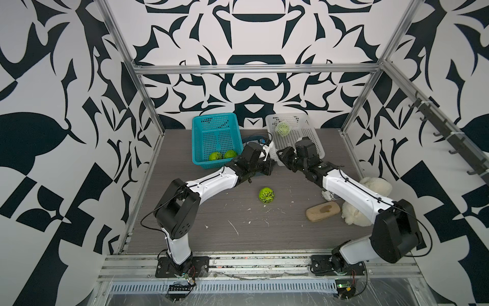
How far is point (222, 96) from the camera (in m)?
1.098
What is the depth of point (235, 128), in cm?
110.0
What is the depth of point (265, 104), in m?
1.140
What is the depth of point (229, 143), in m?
1.156
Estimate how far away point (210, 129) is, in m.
1.207
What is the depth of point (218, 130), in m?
1.214
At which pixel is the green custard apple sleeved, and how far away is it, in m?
(283, 129), 1.131 m
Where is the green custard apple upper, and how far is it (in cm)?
(266, 195), 88.0 cm
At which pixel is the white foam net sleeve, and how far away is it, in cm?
(283, 128), 112.8 cm
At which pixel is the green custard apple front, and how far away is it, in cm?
(214, 156), 101.2 cm
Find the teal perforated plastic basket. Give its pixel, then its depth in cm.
(211, 133), 120.1 cm
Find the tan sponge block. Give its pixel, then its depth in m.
(314, 213), 0.861 m
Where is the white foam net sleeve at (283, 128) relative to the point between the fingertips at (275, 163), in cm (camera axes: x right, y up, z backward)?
8.5, 18.5, -25.9
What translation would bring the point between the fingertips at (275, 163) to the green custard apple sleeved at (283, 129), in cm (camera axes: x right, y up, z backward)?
8.5, 18.1, -26.2
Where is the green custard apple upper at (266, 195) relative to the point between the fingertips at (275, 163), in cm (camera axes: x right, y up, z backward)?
-3.9, -14.8, -1.1
